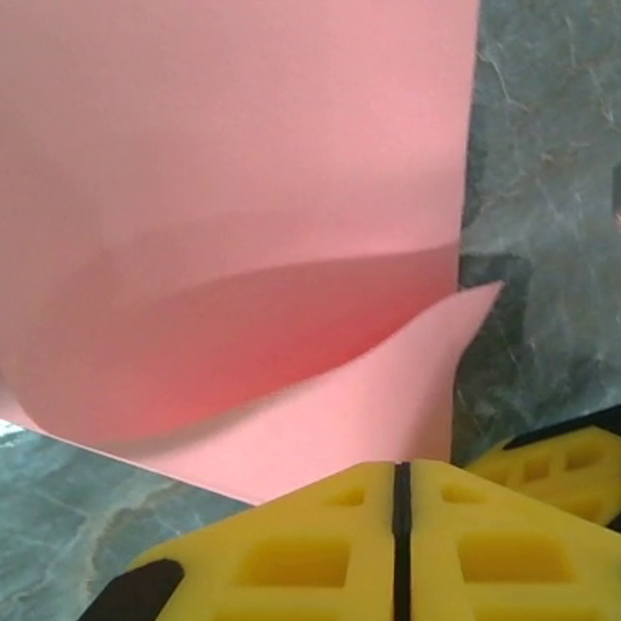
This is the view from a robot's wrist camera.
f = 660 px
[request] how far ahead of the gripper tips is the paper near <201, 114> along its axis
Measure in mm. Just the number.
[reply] 36
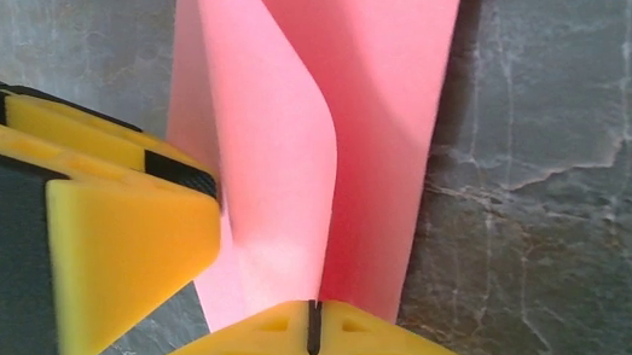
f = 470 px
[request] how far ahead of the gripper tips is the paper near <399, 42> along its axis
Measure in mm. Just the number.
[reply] 18
